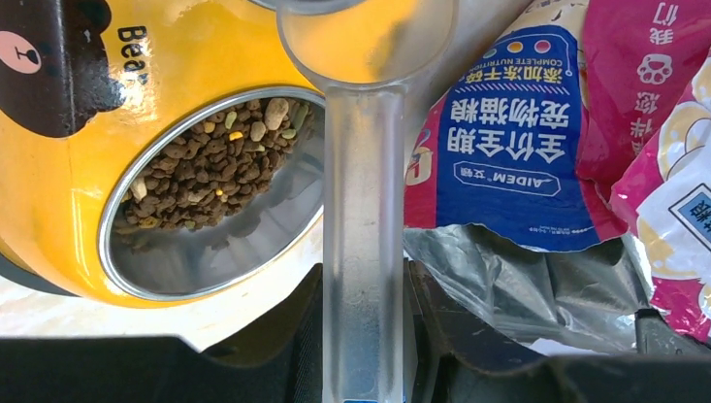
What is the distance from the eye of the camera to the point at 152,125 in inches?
6.11

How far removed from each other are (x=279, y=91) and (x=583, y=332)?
29.6cm

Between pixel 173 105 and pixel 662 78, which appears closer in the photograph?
pixel 173 105

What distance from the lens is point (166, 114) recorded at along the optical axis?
156 millimetres

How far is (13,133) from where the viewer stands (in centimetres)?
13.9

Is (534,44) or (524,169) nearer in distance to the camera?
(524,169)

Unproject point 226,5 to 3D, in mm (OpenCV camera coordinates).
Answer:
(-43, -66, 143)

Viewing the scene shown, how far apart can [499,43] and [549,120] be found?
91mm

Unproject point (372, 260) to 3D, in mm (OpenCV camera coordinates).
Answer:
(5, 17, 121)

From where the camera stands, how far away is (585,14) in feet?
1.06

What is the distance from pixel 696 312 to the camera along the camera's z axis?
271mm

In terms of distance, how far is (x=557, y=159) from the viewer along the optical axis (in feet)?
0.94

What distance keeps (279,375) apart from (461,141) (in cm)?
27.2

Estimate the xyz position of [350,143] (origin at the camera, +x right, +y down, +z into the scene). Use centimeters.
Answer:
(-0.1, -1.7, 12.5)

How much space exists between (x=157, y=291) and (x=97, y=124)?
11.1cm

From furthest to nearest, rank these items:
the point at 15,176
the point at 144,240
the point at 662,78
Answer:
the point at 662,78, the point at 144,240, the point at 15,176

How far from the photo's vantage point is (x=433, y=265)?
0.33m

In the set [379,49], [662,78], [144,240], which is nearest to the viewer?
[379,49]

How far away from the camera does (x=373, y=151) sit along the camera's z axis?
0.409 feet

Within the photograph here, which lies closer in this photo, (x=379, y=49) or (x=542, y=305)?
(x=379, y=49)

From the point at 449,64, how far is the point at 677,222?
0.672ft

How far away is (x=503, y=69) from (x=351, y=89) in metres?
0.23

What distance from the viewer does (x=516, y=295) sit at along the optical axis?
340mm
